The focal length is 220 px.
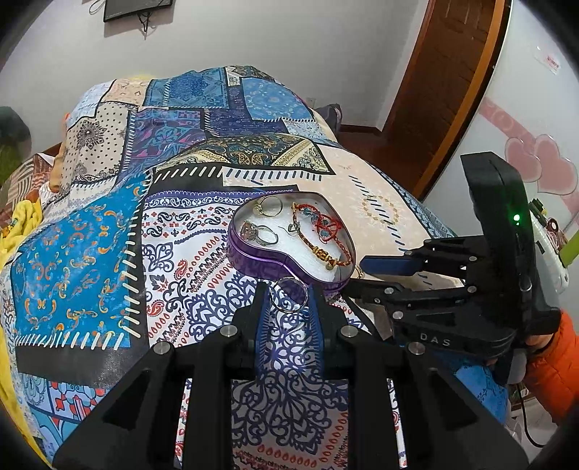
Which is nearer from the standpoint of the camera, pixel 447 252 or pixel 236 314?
pixel 236 314

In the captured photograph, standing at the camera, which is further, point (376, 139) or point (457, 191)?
point (376, 139)

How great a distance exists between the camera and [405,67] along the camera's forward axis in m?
1.408

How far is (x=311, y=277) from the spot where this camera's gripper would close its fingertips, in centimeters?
2.2

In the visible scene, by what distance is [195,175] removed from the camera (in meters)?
0.212

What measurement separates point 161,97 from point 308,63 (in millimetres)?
1225

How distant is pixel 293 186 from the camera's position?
10.16 inches

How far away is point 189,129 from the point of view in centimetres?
39.8

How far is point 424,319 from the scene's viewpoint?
106mm

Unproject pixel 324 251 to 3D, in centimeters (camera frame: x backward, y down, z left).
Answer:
(-17.5, 1.5, -2.7)

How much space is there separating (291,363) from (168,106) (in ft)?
2.116

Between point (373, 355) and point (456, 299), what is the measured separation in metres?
0.089

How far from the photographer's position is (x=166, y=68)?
2.900 feet

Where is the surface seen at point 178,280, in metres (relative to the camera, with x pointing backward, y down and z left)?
(-0.157, 0.038, 0.088)

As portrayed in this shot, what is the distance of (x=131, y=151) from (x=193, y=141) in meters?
0.187

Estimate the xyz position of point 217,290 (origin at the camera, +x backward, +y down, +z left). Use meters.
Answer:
(-0.149, 0.041, 0.052)

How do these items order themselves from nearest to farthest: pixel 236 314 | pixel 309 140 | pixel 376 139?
1. pixel 236 314
2. pixel 309 140
3. pixel 376 139

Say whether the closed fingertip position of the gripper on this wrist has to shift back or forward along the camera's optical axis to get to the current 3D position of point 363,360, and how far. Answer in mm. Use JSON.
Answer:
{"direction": "back", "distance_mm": 68}

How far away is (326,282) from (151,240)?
0.485ft

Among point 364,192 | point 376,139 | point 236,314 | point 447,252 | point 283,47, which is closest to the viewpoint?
point 236,314

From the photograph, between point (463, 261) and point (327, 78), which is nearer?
point (463, 261)

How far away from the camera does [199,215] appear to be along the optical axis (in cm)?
19.2

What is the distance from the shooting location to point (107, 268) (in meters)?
0.145

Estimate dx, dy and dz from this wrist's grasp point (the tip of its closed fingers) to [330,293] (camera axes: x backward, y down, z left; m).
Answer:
(-0.020, 0.007, -0.029)

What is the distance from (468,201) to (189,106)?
1.239m

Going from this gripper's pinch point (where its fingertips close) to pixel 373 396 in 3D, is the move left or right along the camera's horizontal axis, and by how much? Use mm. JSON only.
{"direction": "right", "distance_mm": 24}

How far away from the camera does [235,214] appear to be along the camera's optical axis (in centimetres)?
16.5
